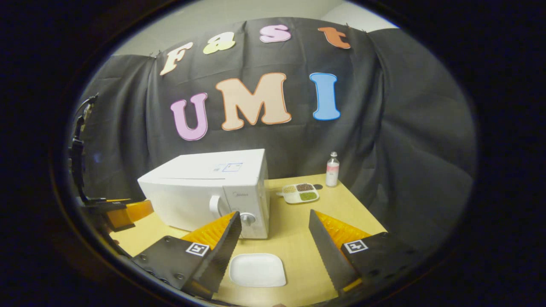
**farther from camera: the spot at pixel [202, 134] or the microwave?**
the spot at pixel [202, 134]

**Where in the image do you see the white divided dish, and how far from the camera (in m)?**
[300, 193], 0.627 metres

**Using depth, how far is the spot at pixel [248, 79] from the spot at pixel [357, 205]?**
roughly 0.854 metres

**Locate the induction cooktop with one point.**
I can't find the induction cooktop in this picture.

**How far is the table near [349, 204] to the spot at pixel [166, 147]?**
roughly 1.137 metres

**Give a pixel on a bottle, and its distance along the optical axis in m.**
[332, 169], 0.630 metres

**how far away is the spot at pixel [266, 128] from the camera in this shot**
roughly 0.710 metres

